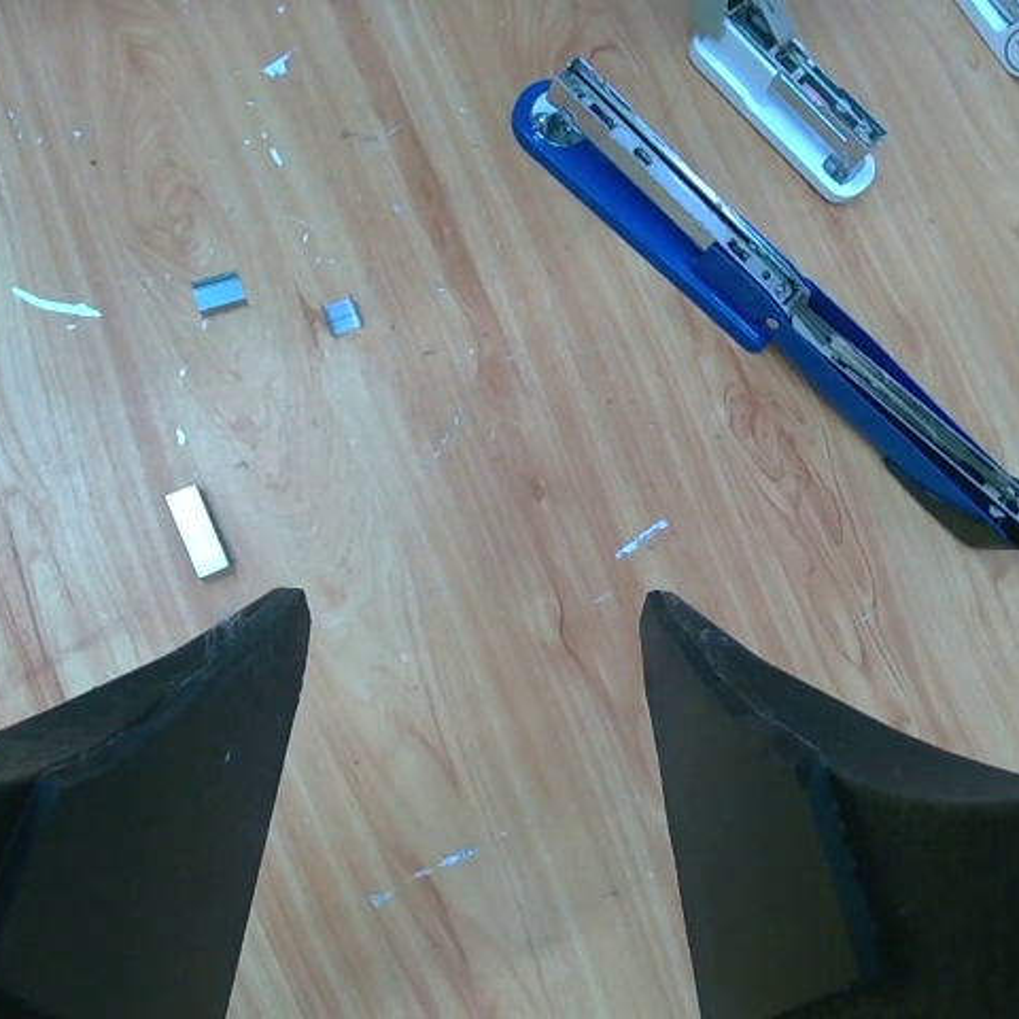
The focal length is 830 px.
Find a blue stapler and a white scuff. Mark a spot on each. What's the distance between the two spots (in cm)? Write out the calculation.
Blue stapler: at (578, 126), depth ≈ 35.0 cm
White scuff: at (30, 298), depth ≈ 31.8 cm
Offset across the image ≈ 23.0 cm
Depth offset = 35.0 − 31.8 = 3.2 cm
Straight-line distance = √(offset across the image² + depth offset²) = √(23.0² + 3.2²) = 23.2 cm
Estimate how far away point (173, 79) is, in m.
0.343
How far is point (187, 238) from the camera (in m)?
0.332
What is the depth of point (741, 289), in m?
0.347
